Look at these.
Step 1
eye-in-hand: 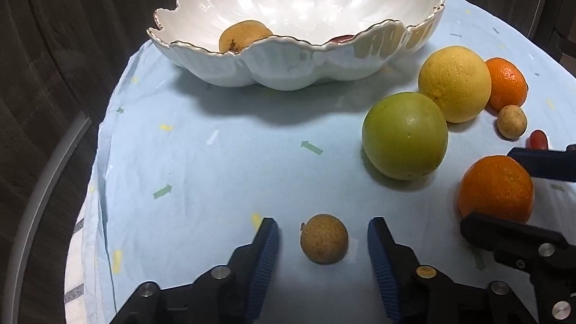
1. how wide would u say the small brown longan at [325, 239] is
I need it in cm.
2.2
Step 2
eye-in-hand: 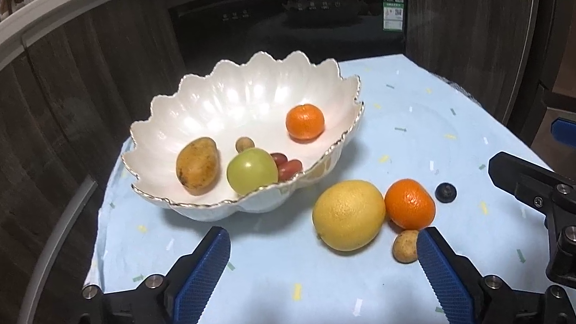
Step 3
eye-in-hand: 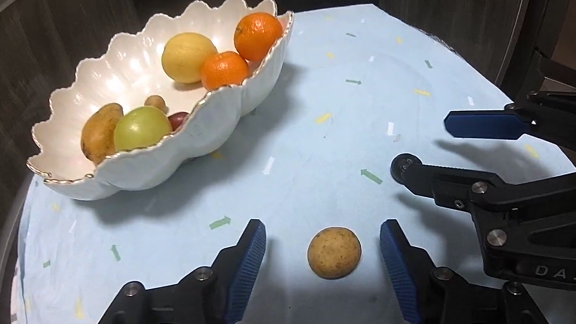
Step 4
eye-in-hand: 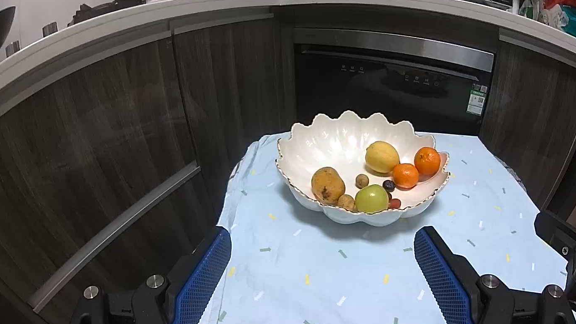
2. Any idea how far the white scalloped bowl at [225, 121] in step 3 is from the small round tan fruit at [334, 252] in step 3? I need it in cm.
9.4
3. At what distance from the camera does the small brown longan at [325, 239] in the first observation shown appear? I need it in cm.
10.5
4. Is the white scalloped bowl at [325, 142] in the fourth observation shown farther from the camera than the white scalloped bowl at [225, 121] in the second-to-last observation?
yes
